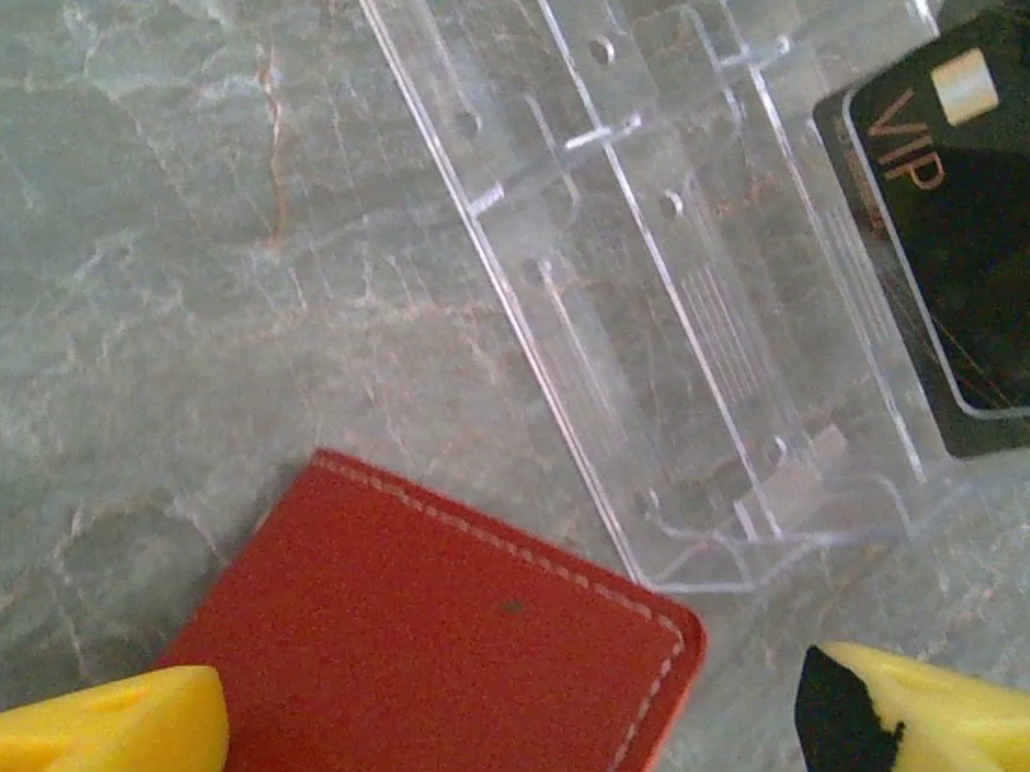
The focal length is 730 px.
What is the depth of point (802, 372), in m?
0.213
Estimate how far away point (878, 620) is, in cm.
21.7
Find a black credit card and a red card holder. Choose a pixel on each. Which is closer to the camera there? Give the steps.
Black credit card: pixel (993, 244), depth ≈ 13.9 cm
Red card holder: pixel (437, 672), depth ≈ 9.6 cm
Depths: 9.6 < 13.9
Closer to the camera: red card holder
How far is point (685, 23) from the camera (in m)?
0.207
